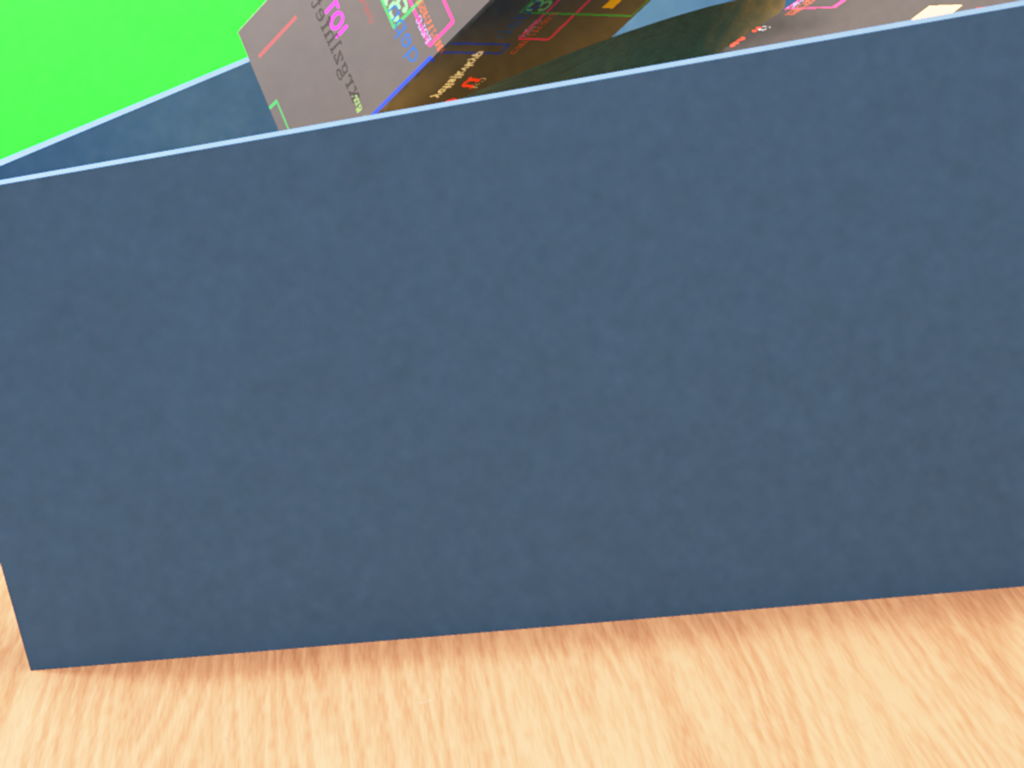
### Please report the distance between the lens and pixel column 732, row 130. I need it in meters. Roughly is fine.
0.86 m

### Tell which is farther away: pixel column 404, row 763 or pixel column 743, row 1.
pixel column 743, row 1

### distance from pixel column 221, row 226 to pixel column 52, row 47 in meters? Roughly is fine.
0.78 m

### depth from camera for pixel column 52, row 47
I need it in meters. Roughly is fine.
1.68 m

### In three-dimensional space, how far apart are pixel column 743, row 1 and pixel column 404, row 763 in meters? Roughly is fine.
0.32 m

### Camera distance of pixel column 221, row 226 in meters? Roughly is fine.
0.94 m

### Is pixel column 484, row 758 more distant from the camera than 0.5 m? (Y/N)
Y

